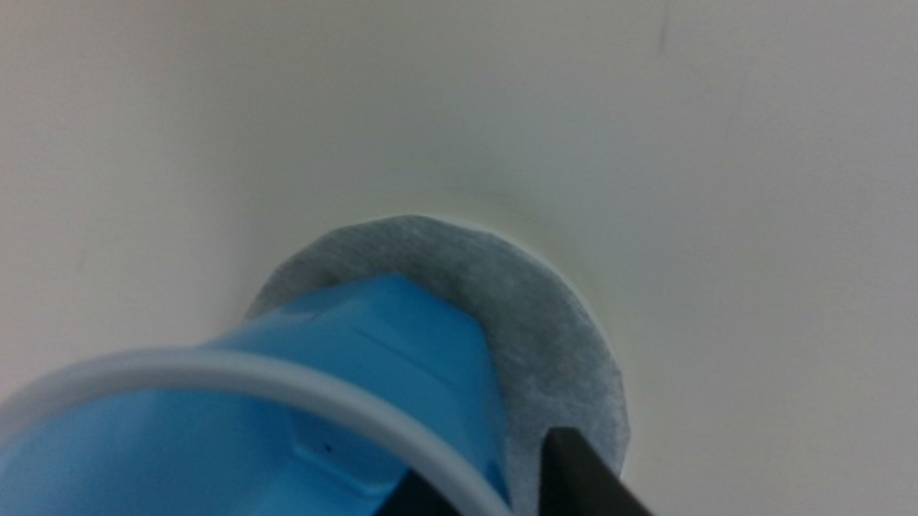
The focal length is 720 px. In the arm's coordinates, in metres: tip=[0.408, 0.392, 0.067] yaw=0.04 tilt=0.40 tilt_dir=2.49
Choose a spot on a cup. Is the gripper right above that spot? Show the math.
Cup: at (319, 419)
Spot straight below the gripper: (503, 480)
Offset right in the picture ≈ -0.049 m
Offset up in the picture ≈ -0.002 m
Picture right, in the arm's axes = (cos(yaw), sin(yaw)) = (cos(0.04), sin(0.04)) = (0.999, 0.040)
Picture up, in the arm's axes = (-sin(yaw), cos(yaw)) = (-0.040, 0.999)
Move = offset right × picture right + offset up × picture up = -0.049 × (0.999, 0.040) + (-0.002) × (-0.040, 0.999) = (-0.049, -0.004) m
Goal = tip + move = (0.408, 0.392) + (-0.049, -0.004) = (0.359, 0.388) m
Length of the move = √((-0.049)² + (-0.004)²) = 0.049 m
Lined up (within 0.02 m)? 0.049 ≥ 0.02, so no
